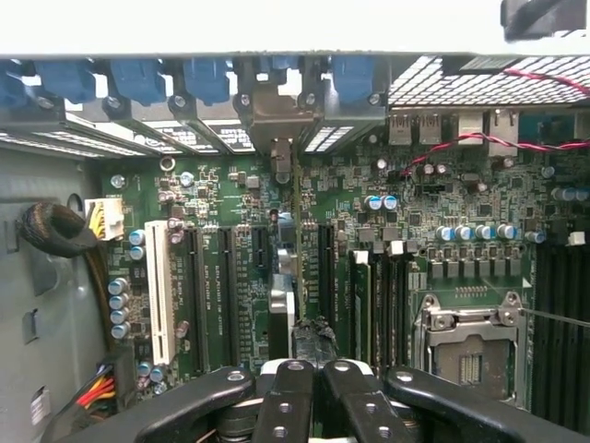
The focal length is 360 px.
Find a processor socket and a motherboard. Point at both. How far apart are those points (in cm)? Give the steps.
Processor socket: pixel (467, 346), depth ≈ 23.7 cm
Motherboard: pixel (402, 254), depth ≈ 21.6 cm
Gap in the image plane ≈ 8.0 cm
Depth gap = 23.7 − 21.6 = 2.1 cm
Straight-line distance = √(gap in the image plane² + depth gap²) = √(8.0² + 2.1²) = 8.3 cm
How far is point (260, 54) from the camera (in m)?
0.075
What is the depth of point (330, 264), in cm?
22.7
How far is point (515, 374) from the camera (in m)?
0.241
